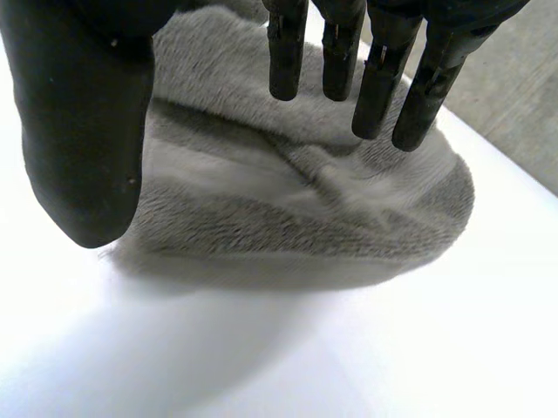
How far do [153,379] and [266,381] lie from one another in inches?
1.77

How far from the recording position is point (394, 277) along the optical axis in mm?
204

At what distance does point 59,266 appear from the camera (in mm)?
141

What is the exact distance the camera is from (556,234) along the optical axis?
402 mm

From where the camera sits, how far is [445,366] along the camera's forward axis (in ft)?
0.602

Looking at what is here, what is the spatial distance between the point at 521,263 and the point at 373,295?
0.200 m

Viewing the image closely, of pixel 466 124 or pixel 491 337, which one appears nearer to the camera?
pixel 491 337

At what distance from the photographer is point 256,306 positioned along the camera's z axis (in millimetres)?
161

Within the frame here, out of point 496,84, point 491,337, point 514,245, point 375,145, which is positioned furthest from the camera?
point 496,84

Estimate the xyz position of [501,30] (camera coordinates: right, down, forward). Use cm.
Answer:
(35.4, -27.5, 53.3)

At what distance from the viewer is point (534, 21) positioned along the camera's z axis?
0.502m

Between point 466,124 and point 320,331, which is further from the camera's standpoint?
point 466,124

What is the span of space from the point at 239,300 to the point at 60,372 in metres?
0.073

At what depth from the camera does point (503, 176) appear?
18.52 inches

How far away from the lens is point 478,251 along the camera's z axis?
27.8cm

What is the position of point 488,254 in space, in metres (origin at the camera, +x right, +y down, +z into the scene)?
(0.177, 0.040, 0.283)

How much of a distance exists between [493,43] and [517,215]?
32.1cm

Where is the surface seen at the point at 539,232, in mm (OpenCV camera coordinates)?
(295, 30, 381)

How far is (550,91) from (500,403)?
0.509 m

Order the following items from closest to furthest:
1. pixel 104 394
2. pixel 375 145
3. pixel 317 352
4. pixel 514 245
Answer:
pixel 104 394
pixel 317 352
pixel 375 145
pixel 514 245

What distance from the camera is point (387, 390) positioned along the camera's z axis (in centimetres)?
16.2

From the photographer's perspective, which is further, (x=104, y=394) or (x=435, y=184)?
(x=435, y=184)

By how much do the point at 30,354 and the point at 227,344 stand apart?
0.071m
